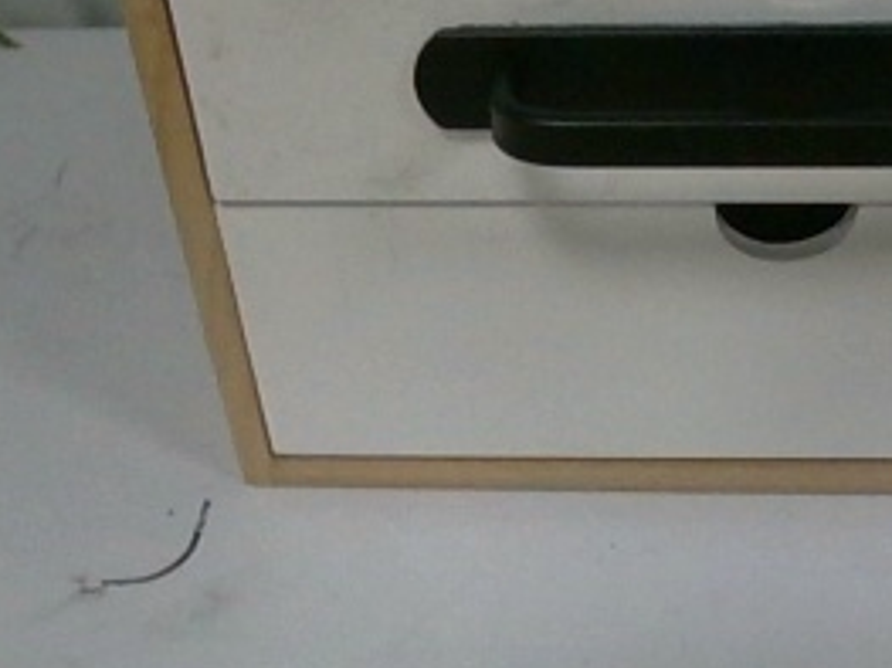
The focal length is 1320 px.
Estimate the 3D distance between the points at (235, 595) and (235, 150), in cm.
14.4
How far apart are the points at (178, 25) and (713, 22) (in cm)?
13.6
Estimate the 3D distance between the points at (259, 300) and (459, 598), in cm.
11.0
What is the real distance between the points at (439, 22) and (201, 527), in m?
0.20
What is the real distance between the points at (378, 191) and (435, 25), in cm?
5.6
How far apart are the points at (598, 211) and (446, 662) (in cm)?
14.1
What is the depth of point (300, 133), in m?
0.36
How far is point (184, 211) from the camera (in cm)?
37.3
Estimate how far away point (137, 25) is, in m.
0.34
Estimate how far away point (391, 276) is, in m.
0.38
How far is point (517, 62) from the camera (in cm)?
33.5
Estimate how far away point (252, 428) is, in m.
0.43
